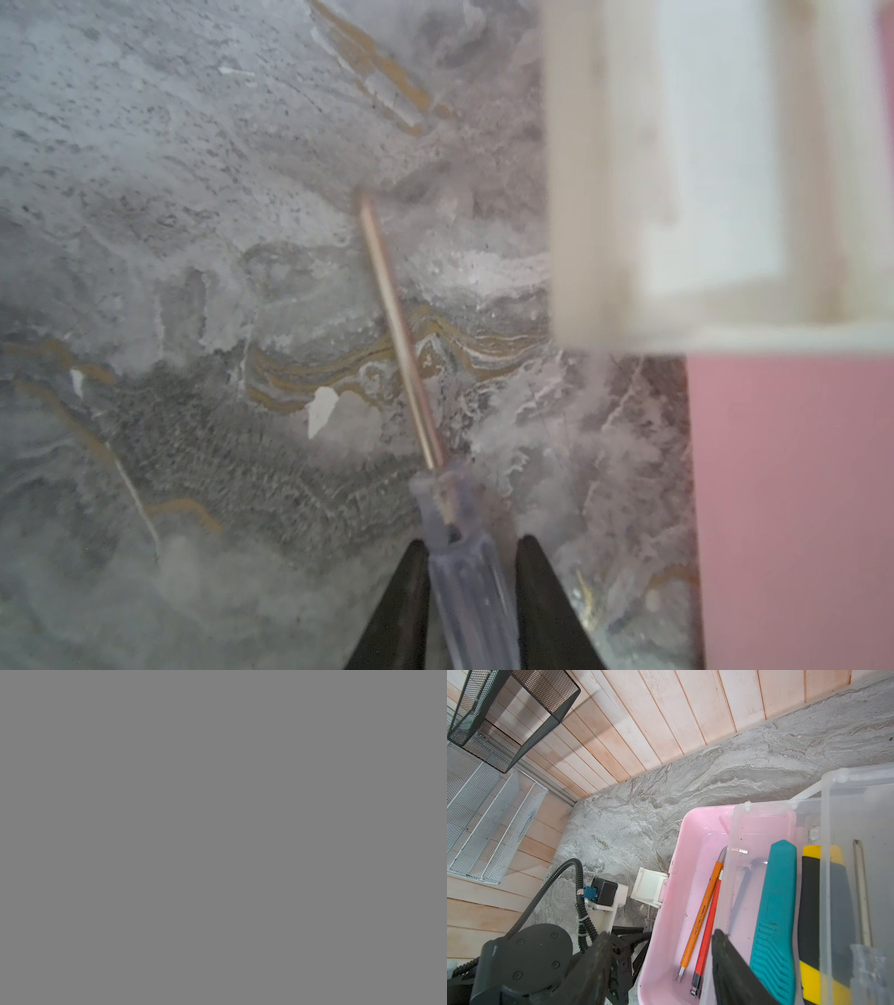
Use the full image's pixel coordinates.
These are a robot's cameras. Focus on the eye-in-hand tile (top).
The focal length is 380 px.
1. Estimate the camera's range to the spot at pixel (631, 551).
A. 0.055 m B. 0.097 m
B.
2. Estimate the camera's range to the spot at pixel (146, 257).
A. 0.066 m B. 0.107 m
B.
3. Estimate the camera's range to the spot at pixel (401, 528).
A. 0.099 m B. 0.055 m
A.
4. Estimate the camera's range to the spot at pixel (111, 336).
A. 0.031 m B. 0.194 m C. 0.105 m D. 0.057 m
C.
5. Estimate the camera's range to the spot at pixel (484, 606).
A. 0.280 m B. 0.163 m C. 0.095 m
C.
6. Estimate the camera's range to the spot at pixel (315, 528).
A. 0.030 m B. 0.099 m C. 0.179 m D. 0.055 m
B.
